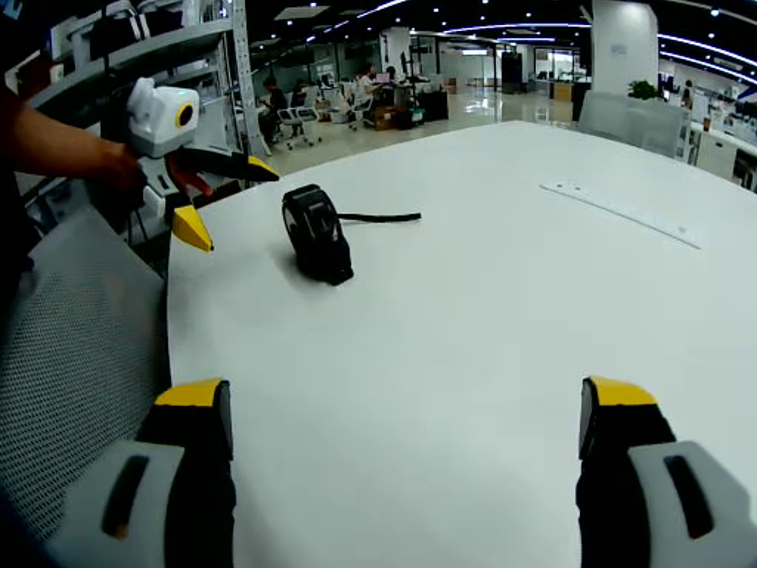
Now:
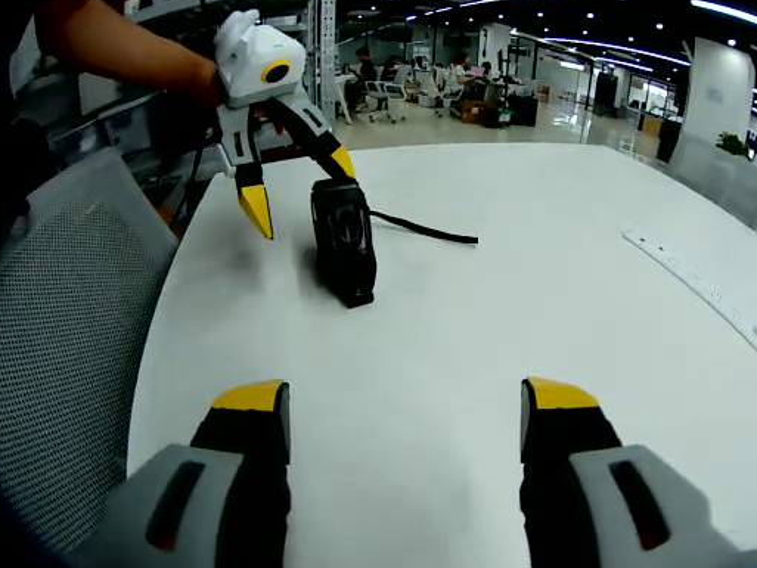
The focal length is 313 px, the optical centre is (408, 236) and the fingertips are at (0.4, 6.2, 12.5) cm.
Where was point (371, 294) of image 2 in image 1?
[351, 270]
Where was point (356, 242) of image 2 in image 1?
[330, 231]
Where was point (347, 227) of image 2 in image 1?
[322, 220]
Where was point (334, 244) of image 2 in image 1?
[313, 236]
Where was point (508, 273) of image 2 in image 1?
[452, 234]
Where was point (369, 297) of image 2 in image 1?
[350, 272]
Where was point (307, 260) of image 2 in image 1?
[288, 260]
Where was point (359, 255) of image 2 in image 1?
[333, 242]
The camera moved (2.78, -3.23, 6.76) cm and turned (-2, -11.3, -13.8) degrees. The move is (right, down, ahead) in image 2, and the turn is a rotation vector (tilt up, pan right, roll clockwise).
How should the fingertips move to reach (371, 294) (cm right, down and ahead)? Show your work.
Match in image 1: (351, 270)
Lens distortion: small
With the camera's turn undone = (351, 270) rotated by (2, 11.3, 13.8) degrees = (408, 252)
Shift in y = 252 - 294 = -42 px
Pixels from centre = 252 - 236 = 16 px
Depth = (focal length × move down - pixels from centre × move ahead) / shift = (313 × (-3.23) - 16 × 6.76) / (-42) = (-1010.99 - 108.16) / (-42) = -1119.15 / (-42) = 26.6 cm
Right of the camera ≈ -3.3 cm
Down from the camera ≈ 5.1 cm
From the fingertips = (right, down, depth) - fingertips = (-3.3, 5.1, 26.6) - (0.4, 6.2, 12.5) = (-3.7, -1.1, 14.1) cm
Would closing now pinch that exact spot? no
